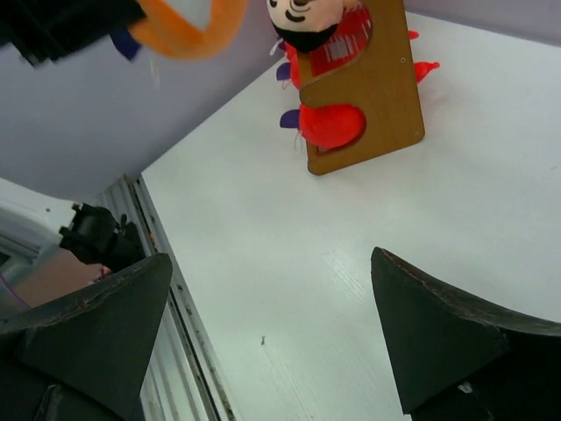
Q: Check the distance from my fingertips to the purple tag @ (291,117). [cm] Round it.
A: 42
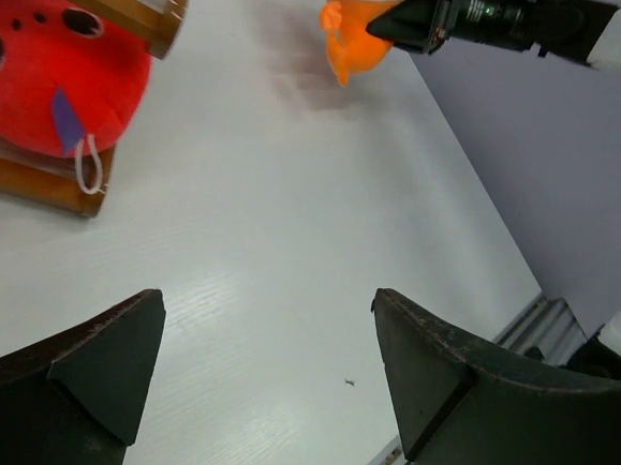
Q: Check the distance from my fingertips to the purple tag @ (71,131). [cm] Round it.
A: 18
